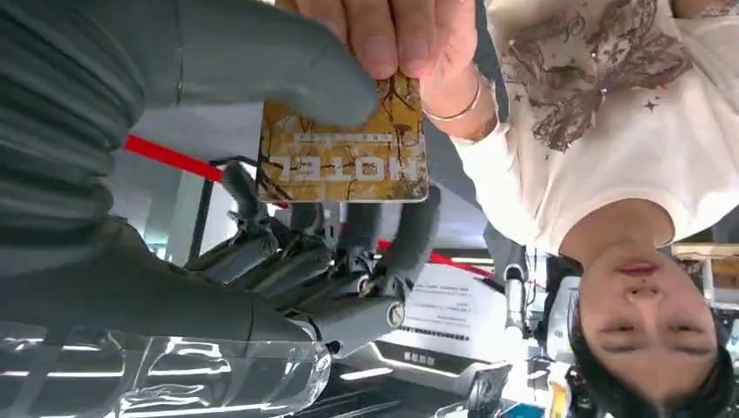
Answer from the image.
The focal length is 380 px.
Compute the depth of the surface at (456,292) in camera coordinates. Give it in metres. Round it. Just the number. 7.04
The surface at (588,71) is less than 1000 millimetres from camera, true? yes
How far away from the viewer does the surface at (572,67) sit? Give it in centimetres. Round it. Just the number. 64
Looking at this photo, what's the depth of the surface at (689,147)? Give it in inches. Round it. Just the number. 22
